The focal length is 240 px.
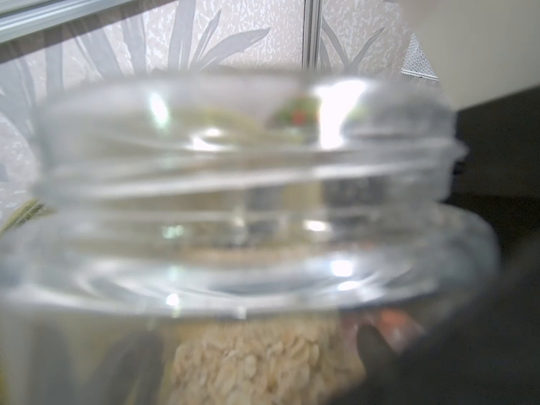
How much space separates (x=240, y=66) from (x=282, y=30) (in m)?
0.16

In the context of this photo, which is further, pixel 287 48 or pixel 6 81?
pixel 287 48

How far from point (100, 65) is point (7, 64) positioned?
93mm

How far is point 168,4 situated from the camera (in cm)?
36.8

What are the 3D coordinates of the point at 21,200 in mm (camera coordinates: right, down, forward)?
(-330, -3, 316)

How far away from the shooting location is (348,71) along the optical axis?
68.4cm

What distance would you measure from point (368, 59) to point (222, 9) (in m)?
0.39

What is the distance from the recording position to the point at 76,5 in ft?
0.84

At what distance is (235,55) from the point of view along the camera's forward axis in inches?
20.29

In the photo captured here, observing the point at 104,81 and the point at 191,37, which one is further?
the point at 191,37

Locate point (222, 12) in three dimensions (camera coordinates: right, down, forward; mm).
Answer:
(-88, -324, 447)

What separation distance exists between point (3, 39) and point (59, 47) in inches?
2.71

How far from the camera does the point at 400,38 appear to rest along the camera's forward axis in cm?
57.4

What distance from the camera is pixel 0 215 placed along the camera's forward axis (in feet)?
1.00

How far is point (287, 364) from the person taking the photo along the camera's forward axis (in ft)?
0.30

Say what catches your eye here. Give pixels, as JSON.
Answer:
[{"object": "wide clear jar", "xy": [220, 214]}]

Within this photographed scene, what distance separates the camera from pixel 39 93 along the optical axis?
0.29m

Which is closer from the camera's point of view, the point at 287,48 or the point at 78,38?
the point at 78,38
